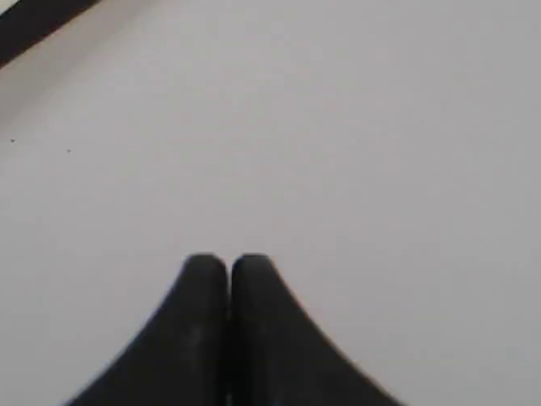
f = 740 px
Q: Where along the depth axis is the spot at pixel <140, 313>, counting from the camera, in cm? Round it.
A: Approx. 29 centimetres.
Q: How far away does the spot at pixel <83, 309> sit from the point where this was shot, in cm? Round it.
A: Approx. 29 centimetres.
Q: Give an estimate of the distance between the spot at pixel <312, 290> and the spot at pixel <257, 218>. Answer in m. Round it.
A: Approx. 0.04 metres.
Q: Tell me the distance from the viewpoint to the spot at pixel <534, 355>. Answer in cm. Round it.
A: Approx. 31 centimetres.
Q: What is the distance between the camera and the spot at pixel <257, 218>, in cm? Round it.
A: Approx. 30 centimetres.
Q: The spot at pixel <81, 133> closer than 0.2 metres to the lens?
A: No.
